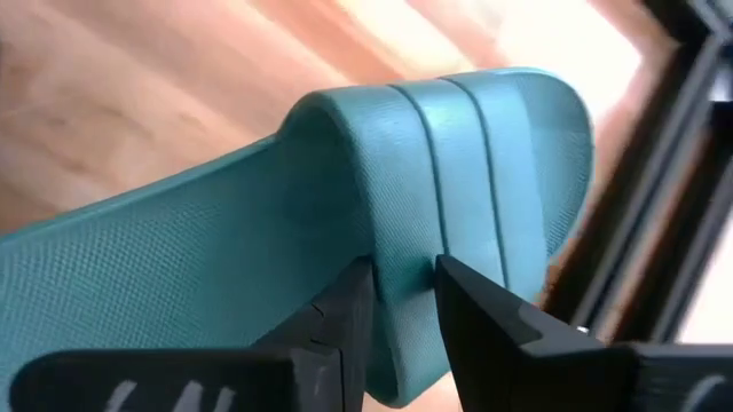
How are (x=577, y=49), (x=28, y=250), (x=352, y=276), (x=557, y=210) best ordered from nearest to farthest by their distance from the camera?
(x=352, y=276)
(x=28, y=250)
(x=557, y=210)
(x=577, y=49)

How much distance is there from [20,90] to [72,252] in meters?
0.06

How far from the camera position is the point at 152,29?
141 mm

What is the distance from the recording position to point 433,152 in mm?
112

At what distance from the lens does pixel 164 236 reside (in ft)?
0.41

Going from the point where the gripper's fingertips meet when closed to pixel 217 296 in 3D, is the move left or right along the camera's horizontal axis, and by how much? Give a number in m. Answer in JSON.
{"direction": "left", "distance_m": 0.067}

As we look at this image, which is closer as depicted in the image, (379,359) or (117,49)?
(379,359)

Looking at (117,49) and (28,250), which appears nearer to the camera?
(28,250)

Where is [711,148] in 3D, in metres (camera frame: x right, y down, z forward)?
(0.207, -0.036, 0.225)

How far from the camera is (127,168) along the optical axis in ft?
0.46

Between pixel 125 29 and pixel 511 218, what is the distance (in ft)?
0.52

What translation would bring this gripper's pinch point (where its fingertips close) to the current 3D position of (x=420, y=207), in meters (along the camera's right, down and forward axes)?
(0.003, -0.018, 0.000)

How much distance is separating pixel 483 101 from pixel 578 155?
0.07m

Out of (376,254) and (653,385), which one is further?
(376,254)

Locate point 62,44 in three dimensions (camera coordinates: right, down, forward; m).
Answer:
(-0.112, -0.059, 0.132)

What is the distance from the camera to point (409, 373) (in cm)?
11.0

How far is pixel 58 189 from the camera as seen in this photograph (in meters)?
0.13

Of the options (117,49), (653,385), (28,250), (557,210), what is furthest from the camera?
(557,210)

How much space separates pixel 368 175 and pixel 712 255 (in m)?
0.23

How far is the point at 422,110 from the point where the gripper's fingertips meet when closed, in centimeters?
4.8

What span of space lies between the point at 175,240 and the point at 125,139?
48 mm

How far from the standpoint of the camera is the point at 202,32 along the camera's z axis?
14.7 centimetres

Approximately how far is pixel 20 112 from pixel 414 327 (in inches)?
6.06

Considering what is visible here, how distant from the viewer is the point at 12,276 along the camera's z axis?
11.1cm

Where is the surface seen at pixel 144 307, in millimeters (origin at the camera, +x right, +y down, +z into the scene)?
(-77, 34, 125)

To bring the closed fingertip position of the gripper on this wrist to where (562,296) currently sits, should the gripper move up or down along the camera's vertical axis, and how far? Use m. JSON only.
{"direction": "down", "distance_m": 0.029}

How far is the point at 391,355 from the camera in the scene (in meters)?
0.11
